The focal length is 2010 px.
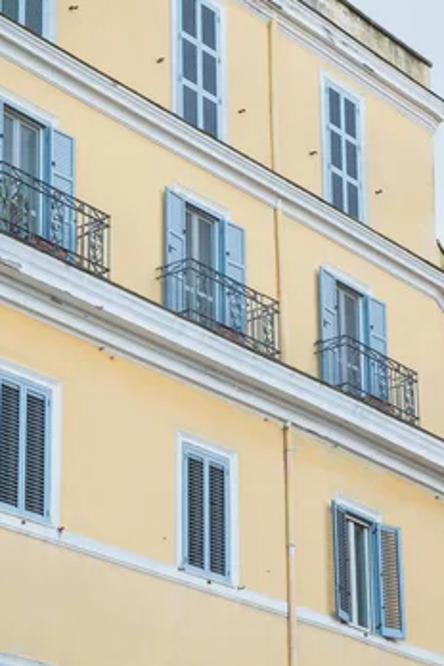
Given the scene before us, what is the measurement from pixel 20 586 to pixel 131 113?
6.91 m

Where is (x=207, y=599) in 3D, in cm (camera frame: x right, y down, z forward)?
(-18, 331, 2484)

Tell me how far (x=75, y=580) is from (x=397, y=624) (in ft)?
21.6

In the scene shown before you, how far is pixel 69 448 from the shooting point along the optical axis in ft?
77.4

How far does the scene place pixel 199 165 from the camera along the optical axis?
89.0 feet

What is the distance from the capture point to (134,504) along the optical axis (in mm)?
24254

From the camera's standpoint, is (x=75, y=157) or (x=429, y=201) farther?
(x=429, y=201)

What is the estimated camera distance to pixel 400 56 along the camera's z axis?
105 ft

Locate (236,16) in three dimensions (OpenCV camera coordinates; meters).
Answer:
(0.21, -4.50, 28.69)

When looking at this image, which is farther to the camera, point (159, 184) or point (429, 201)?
point (429, 201)

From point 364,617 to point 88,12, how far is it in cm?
896

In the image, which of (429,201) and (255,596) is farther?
(429,201)

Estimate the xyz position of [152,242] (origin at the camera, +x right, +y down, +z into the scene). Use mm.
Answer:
(-900, -1171, 25957)

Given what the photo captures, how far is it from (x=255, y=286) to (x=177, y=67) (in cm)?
314

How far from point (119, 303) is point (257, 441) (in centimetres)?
326

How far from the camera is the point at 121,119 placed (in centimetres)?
2603

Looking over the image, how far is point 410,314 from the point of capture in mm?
30584

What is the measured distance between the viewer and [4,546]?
877 inches

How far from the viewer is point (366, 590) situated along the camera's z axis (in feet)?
90.9

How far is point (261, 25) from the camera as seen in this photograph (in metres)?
29.1

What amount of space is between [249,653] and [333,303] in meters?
5.94
